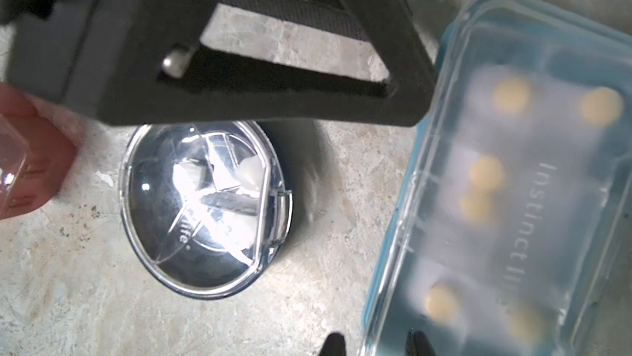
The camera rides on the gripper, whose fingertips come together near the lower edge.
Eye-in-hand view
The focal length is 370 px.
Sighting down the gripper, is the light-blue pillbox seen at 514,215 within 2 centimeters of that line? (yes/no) no
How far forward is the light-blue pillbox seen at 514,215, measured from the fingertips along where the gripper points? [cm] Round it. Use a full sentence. The approach depth from the fingertips to the light-blue pillbox seen at 514,215 is about 4 centimeters.
